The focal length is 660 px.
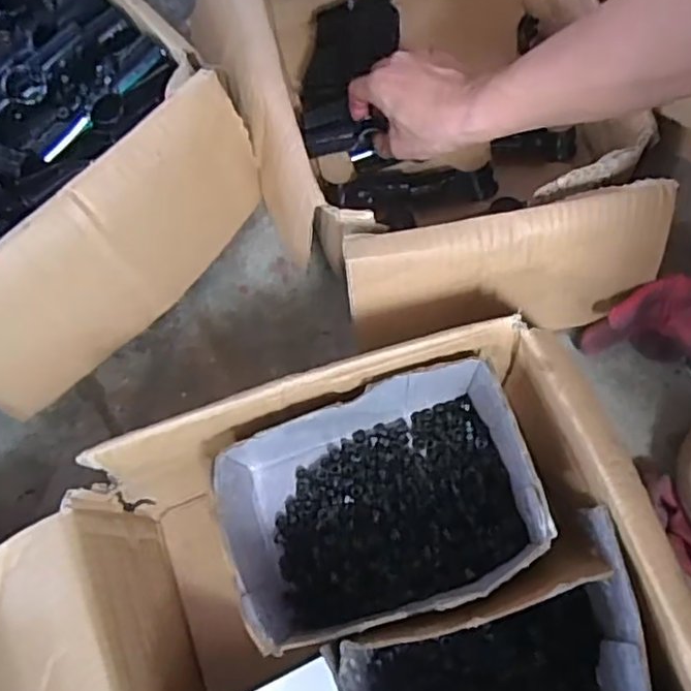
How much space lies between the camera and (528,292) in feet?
1.704

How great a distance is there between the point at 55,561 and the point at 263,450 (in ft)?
0.568

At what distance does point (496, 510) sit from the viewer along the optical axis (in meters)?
0.503

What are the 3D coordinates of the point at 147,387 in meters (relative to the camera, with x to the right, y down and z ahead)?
(-0.170, 0.037, 0.594)

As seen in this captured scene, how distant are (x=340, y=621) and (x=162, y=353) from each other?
28.0cm

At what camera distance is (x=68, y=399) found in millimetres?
604

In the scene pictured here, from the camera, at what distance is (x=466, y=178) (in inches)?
24.57

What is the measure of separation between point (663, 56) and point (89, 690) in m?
0.508

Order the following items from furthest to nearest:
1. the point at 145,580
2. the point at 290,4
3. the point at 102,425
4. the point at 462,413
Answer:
1. the point at 290,4
2. the point at 102,425
3. the point at 462,413
4. the point at 145,580

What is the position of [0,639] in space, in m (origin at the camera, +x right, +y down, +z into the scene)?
(-0.213, 0.185, 0.433)

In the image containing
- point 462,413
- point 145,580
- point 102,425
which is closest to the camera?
point 145,580

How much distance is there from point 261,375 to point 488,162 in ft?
0.971

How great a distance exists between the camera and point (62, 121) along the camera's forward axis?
0.571 metres

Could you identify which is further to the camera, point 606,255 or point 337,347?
point 337,347

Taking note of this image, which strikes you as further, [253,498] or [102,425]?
[102,425]

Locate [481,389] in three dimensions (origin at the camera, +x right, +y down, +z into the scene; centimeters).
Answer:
(11.1, 3.6, 52.1)

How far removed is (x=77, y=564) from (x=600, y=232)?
42.7cm

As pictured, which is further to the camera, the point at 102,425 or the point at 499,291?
the point at 102,425

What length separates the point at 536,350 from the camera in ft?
1.446

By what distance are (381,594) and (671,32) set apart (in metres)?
0.423

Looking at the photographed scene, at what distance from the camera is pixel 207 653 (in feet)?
1.623

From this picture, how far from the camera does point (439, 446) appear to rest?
0.533 meters

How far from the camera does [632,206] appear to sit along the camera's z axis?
0.482 metres
